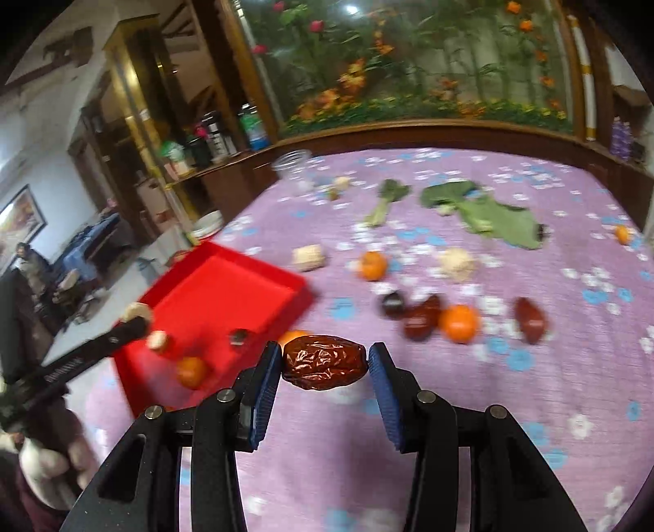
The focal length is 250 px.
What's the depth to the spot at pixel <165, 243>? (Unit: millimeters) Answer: 2762 millimeters.
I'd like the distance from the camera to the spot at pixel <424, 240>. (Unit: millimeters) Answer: 298 millimeters, roughly.
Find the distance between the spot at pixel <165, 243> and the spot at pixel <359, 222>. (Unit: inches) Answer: roughly 126.3 inches
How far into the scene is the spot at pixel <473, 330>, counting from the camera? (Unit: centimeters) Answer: About 17.6 centimeters.
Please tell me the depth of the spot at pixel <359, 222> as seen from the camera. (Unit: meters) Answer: 0.372 meters from the camera.
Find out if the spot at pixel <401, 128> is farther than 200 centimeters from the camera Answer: No.
